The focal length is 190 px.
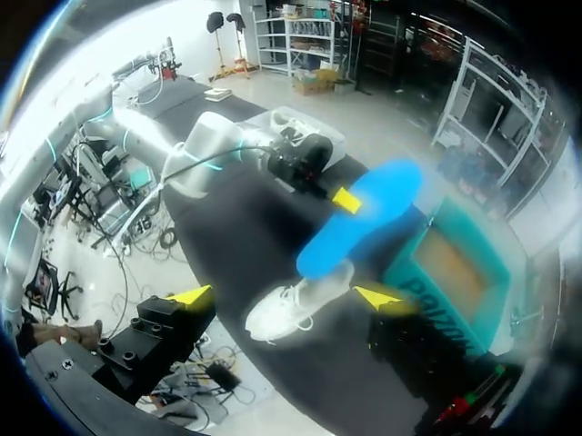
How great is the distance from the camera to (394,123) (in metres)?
2.261

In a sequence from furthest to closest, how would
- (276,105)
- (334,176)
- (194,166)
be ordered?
(276,105)
(334,176)
(194,166)

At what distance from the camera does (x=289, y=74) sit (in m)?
3.356

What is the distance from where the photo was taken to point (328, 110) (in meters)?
2.429

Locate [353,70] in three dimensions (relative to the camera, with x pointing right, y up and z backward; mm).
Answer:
(1296, 2851, -2657)

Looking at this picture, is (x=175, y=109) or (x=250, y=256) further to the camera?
(x=175, y=109)

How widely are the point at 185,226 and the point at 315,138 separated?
50.7 centimetres

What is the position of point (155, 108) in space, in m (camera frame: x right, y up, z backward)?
(-1.286, 1.104, -1.334)

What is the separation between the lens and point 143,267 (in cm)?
129.9

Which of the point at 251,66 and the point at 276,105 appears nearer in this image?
the point at 276,105

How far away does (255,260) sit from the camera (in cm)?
51.7

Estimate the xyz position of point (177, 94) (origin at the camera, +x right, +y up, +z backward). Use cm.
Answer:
(-110.4, 129.0, -143.5)

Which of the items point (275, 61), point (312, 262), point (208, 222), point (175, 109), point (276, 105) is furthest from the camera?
point (275, 61)

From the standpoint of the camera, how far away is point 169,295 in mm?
1172

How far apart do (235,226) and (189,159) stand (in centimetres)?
28.2

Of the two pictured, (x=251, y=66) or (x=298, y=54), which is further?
(x=251, y=66)

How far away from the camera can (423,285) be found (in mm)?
326

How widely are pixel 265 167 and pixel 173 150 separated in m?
0.200

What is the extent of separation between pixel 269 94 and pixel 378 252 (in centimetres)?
334.9

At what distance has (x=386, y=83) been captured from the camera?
3201 mm

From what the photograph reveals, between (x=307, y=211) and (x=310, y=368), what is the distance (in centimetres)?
45.0

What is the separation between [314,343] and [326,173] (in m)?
0.554

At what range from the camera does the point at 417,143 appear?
2.011 m
